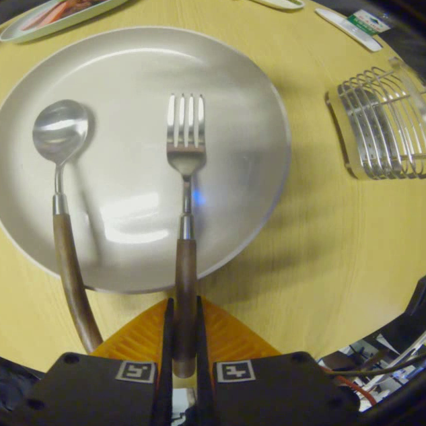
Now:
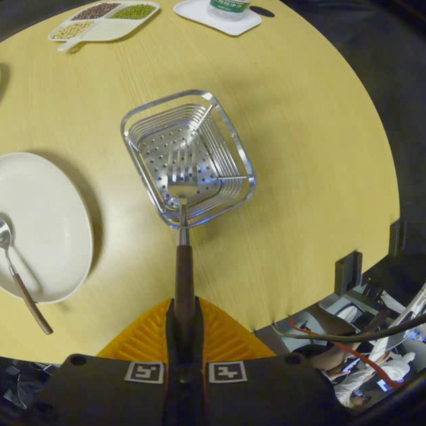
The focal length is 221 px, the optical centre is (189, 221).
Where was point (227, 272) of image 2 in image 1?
[368, 273]
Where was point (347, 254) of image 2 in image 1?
[424, 274]
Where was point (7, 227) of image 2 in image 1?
[83, 121]
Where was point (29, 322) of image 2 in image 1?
[36, 313]
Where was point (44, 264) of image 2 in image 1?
[131, 212]
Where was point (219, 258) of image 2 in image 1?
[369, 253]
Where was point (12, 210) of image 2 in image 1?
[106, 102]
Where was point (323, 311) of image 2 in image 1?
hidden
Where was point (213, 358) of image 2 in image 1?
on the gripper
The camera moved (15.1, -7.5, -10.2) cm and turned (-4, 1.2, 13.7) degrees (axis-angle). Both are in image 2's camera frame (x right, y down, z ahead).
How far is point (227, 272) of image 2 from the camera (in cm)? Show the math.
In image 1: (368, 273)
Lens distortion: too large to triangulate
Estimated depth ≈ 28.6 cm
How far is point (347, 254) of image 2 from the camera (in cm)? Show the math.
In image 1: (424, 274)
Lens distortion: too large to triangulate
Estimated depth ≈ 31.6 cm
